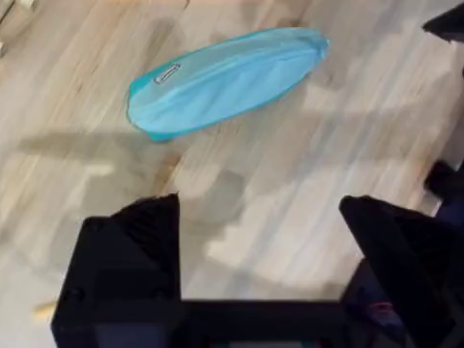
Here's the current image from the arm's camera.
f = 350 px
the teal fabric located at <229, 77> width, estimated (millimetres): 81
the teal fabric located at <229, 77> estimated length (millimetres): 231
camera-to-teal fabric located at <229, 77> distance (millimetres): 355
